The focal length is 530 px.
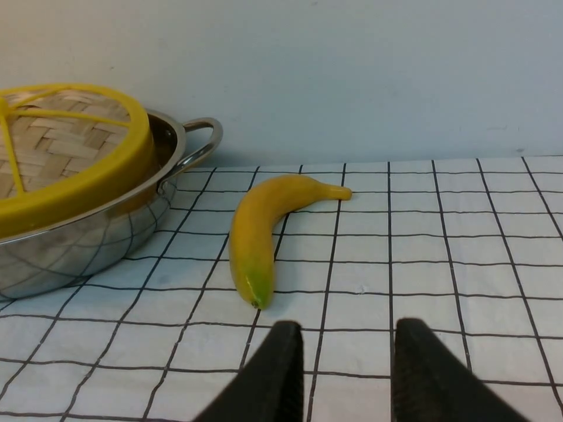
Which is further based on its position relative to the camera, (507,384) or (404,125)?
(404,125)

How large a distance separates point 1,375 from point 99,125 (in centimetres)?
22.1

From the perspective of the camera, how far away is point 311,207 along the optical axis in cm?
50.2

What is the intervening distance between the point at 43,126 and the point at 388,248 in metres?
0.313

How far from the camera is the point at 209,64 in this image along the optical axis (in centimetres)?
54.2

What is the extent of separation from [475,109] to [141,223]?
0.340 meters

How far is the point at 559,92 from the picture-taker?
504 millimetres

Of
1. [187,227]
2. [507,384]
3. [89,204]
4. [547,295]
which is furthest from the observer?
[187,227]

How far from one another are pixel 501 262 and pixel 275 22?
0.300m

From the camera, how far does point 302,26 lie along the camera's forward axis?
50.5cm

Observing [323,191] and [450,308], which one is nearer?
[450,308]

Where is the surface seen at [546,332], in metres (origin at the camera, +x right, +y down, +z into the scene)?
(0.172, 0.079, 0.332)

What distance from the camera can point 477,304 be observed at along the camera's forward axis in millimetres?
363

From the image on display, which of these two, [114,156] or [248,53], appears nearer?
[114,156]

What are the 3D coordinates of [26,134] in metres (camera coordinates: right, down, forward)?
(-0.213, -0.064, 0.472)

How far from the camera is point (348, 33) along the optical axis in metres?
0.503

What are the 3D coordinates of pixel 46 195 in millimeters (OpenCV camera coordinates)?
(-163, -11, 390)

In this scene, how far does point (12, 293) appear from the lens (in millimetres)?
415

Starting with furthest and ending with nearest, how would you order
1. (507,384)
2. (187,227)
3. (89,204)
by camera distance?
(187,227)
(89,204)
(507,384)

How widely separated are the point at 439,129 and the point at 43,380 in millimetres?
416

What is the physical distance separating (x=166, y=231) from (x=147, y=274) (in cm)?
6.3

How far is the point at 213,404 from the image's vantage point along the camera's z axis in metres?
0.083

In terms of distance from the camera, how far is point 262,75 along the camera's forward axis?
0.540 m
